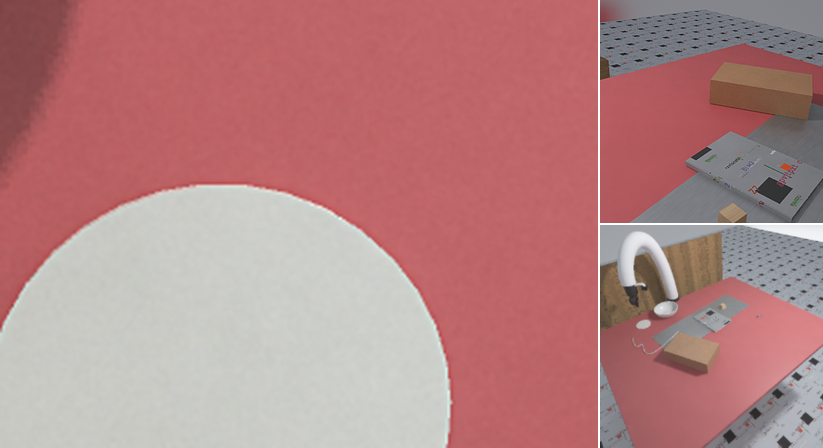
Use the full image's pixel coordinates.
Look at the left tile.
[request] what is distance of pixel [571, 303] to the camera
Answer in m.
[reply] 0.239
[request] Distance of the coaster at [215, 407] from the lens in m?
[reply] 0.229
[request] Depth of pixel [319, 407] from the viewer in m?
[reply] 0.231
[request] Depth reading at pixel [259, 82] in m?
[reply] 0.224
